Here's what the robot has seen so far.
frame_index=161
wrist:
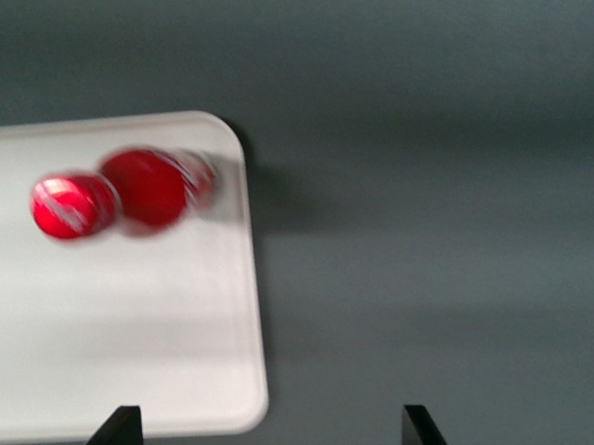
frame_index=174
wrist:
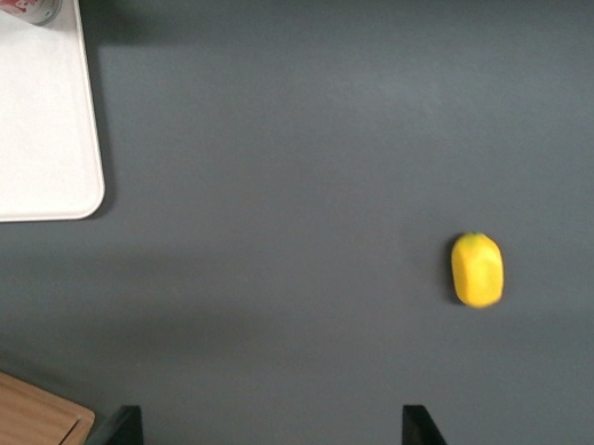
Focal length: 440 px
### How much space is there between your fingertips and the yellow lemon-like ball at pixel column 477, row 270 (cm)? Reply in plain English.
approx 35.7 centimeters

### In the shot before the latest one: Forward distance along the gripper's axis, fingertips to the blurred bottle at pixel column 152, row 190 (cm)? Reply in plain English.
Around 6.4 centimeters forward.

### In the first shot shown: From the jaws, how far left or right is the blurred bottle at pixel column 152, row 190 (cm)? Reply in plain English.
Just about 5.8 centimeters left.

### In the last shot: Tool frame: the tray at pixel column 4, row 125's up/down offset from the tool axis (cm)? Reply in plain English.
Jog 15.3 centimeters up.

